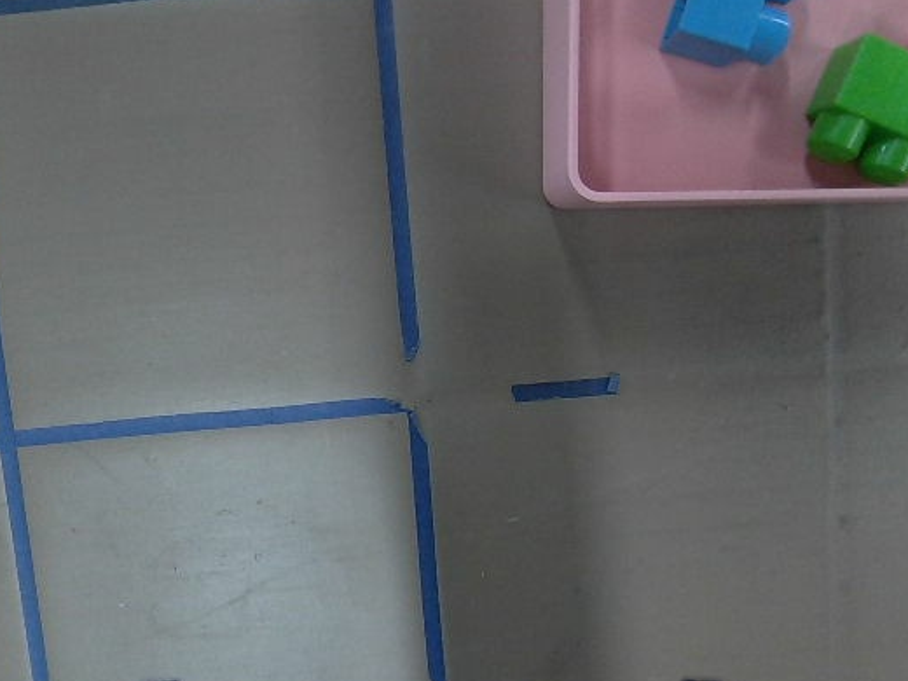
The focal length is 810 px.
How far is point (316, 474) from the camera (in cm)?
47.7
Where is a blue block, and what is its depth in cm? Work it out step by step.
Pixel: (723, 23)
Opposite edges: (669, 23), (791, 23)
Apparent size = 791 − 669 = 122 px
True size ≈ 6.1 cm
Distance from the camera = focal length × true size / apparent size = 810 × 6.1 / 122 = 40.5 cm
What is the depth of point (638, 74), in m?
0.44
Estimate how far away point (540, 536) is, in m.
0.48
